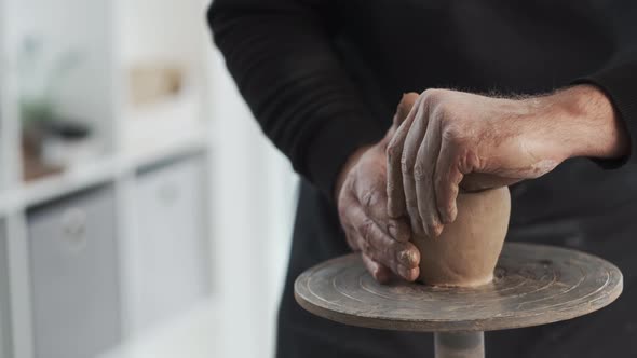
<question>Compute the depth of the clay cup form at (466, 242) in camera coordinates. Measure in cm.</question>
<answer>136.7</answer>
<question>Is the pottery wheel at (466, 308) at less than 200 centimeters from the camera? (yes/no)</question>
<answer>yes</answer>
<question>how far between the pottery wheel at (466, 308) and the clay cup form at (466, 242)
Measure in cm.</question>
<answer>13.7</answer>
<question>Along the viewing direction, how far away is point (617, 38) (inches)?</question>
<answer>60.1</answer>
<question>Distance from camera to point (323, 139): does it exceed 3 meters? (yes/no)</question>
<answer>no</answer>
